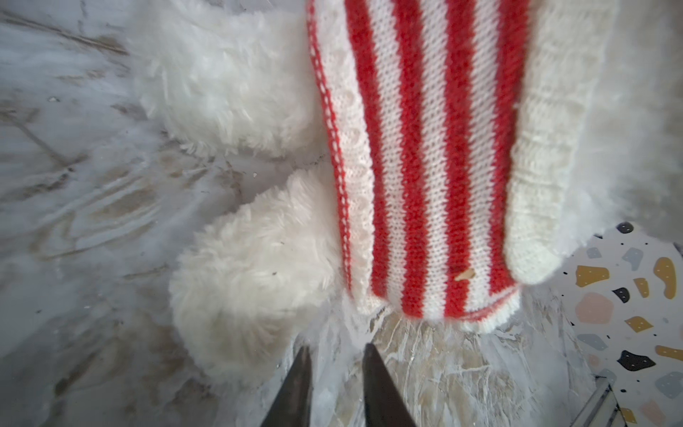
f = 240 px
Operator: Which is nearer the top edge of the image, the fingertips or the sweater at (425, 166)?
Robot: the sweater at (425, 166)
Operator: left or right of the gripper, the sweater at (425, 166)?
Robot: right
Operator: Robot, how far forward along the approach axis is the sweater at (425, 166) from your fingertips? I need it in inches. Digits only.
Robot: 1.0
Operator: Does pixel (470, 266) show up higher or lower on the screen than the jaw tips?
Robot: higher
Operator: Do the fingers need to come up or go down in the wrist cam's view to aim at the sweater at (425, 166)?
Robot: up
